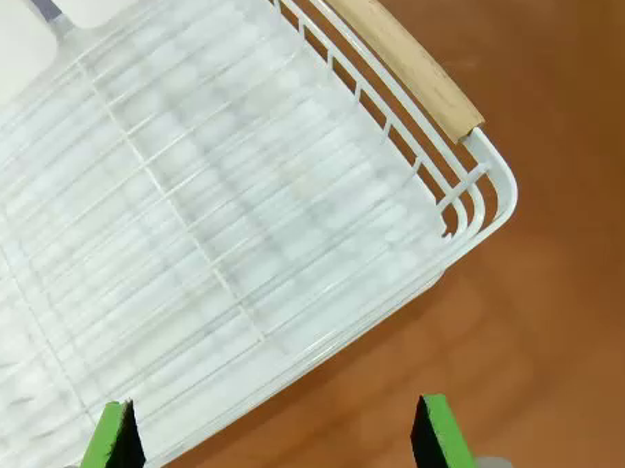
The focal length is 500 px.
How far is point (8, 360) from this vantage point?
0.286 metres

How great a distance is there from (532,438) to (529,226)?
13.2cm

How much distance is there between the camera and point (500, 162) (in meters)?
0.161

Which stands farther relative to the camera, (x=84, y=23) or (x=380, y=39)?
(x=84, y=23)

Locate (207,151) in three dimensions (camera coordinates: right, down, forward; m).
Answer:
(-0.065, -0.053, 0.307)

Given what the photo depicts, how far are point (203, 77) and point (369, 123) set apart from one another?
11.4 centimetres

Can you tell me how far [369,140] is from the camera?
30.3 centimetres

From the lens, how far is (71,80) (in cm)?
32.3

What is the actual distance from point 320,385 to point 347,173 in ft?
0.418

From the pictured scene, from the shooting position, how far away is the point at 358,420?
10.80 inches

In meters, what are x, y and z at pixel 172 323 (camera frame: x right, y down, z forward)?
(-0.084, 0.054, 0.287)

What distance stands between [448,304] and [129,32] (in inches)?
11.36

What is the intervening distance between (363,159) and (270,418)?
0.540ft

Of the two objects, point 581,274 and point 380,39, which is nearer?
point 380,39

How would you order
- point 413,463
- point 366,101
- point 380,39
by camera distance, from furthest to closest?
1. point 366,101
2. point 413,463
3. point 380,39

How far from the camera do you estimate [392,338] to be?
0.931 feet

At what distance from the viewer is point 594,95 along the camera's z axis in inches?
12.20

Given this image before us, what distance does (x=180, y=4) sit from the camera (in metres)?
0.329

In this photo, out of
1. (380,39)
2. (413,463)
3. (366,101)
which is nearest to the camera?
(380,39)

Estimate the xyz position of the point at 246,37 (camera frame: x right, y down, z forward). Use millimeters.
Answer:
(-43, -135, 321)

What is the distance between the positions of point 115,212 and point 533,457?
308 mm

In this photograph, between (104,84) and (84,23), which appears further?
(104,84)

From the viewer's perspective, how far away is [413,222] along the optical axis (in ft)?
0.960
